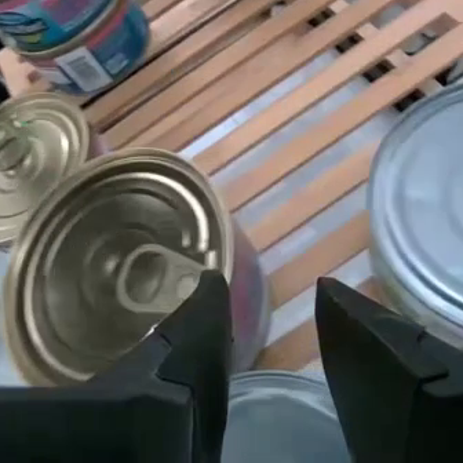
(1) Of the blue-and-pink labelled can at <83, 65> and the grey-topped can at <123, 236>, is the grey-topped can at <123, 236> the one that isn't nearer the camera?
Solution: no
(2) Starting at the camera, which would the arm touch after the longer straight move, the blue-and-pink labelled can at <83, 65> or the grey-topped can at <123, 236>?
Solution: the blue-and-pink labelled can
